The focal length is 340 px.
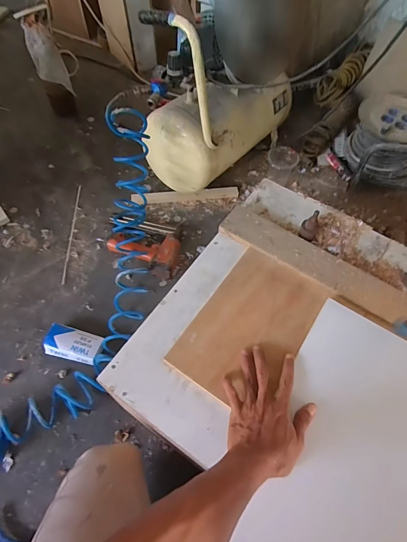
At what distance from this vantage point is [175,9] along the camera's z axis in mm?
1122

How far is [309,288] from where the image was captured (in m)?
0.629

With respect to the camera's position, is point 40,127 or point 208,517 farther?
point 40,127

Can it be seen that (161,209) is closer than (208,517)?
No

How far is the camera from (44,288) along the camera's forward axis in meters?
0.880

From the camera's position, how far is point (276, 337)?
23.04 inches

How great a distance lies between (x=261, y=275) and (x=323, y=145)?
0.678 m

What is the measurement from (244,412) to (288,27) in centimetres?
107.8

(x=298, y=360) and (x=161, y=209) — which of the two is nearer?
(x=298, y=360)

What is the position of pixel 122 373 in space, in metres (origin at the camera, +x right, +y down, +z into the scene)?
(-0.133, 0.167, 0.561)

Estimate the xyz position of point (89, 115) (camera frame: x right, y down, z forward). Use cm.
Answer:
(-39.1, -53.4, 117.7)

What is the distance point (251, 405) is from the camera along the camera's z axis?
0.502 meters

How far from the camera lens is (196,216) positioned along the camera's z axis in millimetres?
1020

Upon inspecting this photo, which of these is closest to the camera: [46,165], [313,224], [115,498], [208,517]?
[208,517]

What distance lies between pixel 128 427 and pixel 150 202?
61.2 centimetres

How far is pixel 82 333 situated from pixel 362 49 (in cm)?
125.1

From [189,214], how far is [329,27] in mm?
797

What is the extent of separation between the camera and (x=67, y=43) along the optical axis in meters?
1.334

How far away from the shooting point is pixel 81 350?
778 mm

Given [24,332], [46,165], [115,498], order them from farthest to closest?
[46,165]
[24,332]
[115,498]

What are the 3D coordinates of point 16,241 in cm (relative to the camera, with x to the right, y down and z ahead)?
(-51.3, -8.2, 94.5)

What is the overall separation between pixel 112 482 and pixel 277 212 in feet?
1.899

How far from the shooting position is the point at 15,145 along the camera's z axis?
111.2cm
